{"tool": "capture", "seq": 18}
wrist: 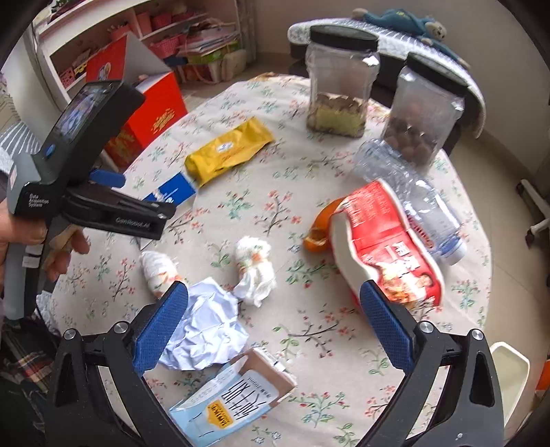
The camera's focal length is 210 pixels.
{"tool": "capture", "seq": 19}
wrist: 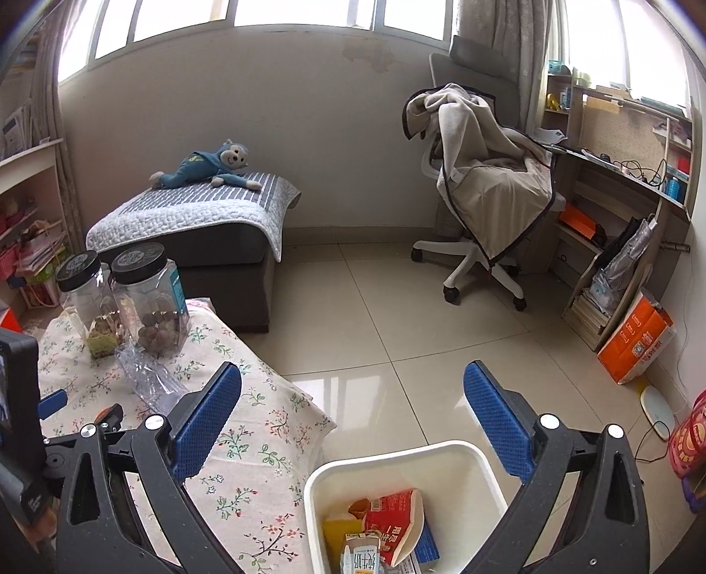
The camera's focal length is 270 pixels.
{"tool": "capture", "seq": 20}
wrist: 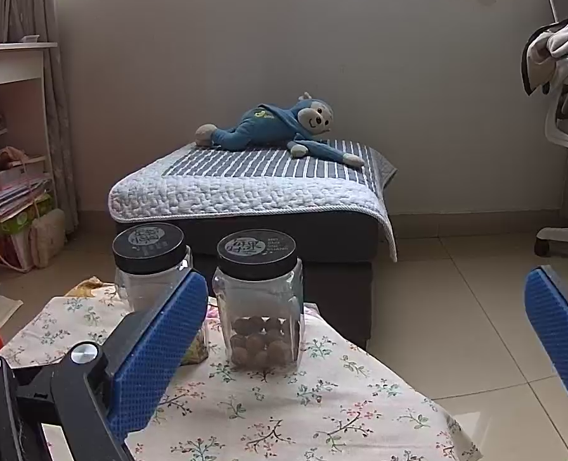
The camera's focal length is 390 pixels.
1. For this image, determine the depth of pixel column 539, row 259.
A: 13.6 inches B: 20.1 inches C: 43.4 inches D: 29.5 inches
C
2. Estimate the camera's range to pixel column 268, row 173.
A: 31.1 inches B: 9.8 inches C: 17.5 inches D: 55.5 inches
A
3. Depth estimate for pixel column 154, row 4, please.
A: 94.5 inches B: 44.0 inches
B
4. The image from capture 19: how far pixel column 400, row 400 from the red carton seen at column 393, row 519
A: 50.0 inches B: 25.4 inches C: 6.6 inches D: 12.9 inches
D
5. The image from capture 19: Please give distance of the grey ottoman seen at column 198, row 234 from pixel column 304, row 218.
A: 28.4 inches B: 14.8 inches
A
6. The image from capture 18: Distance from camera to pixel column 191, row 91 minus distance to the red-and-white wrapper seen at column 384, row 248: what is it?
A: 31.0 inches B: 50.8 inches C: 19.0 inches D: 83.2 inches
A
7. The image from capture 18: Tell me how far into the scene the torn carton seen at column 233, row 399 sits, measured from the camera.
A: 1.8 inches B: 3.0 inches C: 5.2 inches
C
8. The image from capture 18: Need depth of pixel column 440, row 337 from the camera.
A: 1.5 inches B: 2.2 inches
B
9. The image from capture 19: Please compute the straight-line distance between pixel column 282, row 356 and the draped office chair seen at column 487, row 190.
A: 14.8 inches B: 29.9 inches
B
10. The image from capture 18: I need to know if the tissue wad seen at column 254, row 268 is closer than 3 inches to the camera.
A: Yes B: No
B
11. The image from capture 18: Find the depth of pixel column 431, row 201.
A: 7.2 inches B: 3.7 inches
A
